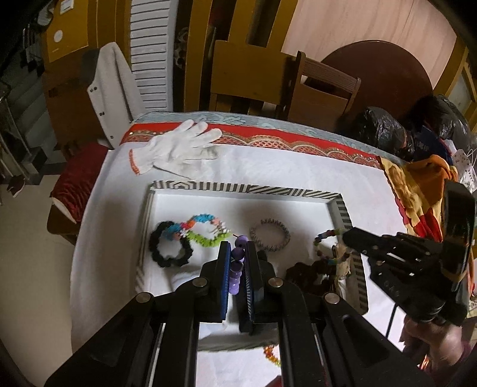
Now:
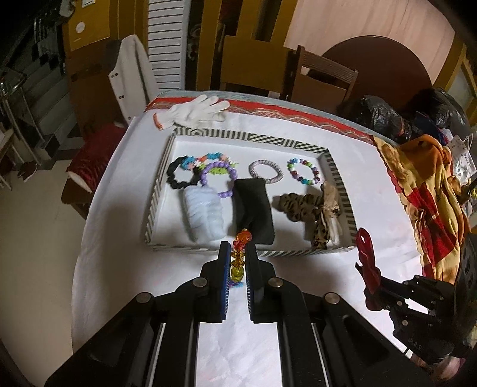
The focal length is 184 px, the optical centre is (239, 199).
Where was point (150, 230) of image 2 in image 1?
hidden
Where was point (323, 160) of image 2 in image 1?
[334, 206]
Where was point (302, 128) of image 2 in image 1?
[308, 160]
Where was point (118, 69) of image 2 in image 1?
[97, 82]
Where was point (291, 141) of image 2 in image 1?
[300, 190]
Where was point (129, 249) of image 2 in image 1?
hidden
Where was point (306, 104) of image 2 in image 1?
[305, 117]
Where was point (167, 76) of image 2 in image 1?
[153, 87]
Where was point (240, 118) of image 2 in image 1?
[235, 152]
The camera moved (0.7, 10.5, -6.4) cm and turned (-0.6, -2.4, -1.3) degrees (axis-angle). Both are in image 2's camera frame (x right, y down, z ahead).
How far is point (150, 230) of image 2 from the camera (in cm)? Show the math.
In image 1: hidden, so can't triangulate
Estimated depth ≈ 22.7 cm
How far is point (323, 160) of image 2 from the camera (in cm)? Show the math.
In image 1: (334, 206)
Lens distortion: too large to triangulate
Estimated depth ≈ 38.0 cm
